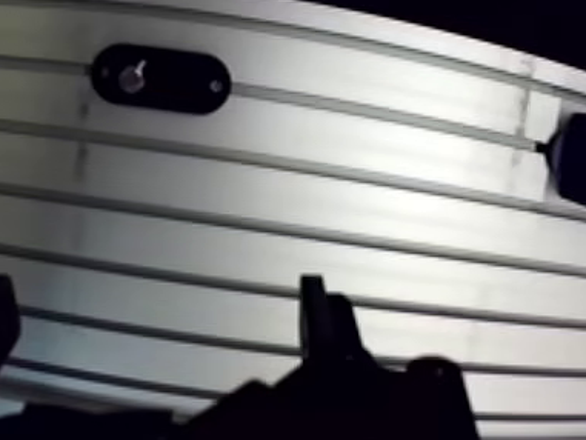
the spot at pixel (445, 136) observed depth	45.4 cm
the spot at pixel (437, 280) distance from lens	47.9 cm
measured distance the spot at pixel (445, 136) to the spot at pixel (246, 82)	16.1 cm
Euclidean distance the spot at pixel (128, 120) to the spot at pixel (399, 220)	22.4 cm
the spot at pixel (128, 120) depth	42.7 cm
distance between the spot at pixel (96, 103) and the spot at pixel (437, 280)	30.7 cm
